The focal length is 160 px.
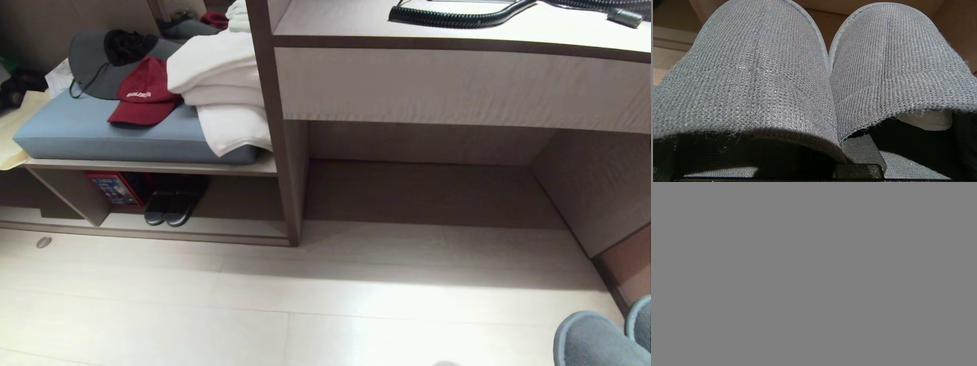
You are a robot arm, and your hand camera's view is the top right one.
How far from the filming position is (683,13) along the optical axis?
0.857 m

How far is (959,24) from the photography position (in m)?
0.839

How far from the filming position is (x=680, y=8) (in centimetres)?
86.9

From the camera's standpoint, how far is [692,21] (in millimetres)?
833

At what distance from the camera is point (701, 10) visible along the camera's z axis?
0.631 m

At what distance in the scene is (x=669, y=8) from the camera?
86.4 centimetres

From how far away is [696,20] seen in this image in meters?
0.838

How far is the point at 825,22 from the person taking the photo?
102.3cm

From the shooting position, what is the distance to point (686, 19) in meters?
0.837
